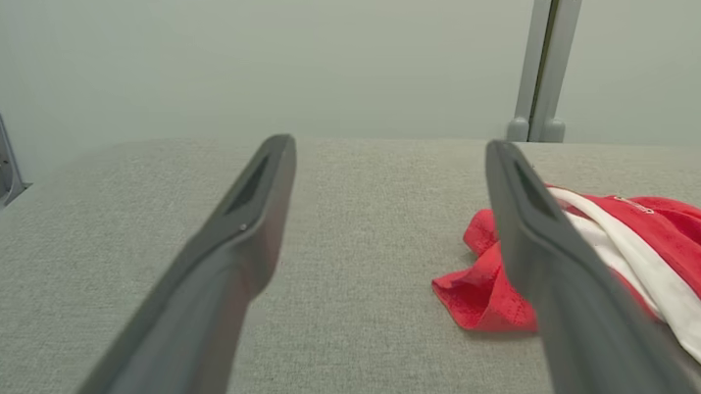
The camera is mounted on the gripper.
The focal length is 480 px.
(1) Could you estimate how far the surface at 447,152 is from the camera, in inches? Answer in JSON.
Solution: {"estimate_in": 19.5}
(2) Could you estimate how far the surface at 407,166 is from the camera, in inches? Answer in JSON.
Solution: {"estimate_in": 18.3}
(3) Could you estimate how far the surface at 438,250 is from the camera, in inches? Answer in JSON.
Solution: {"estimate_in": 14.0}
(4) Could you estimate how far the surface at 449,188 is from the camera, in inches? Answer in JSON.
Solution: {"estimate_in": 16.8}
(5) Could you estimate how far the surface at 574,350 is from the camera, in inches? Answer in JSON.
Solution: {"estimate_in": 2.7}
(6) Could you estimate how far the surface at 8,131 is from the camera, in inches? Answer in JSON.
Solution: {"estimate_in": 35.8}
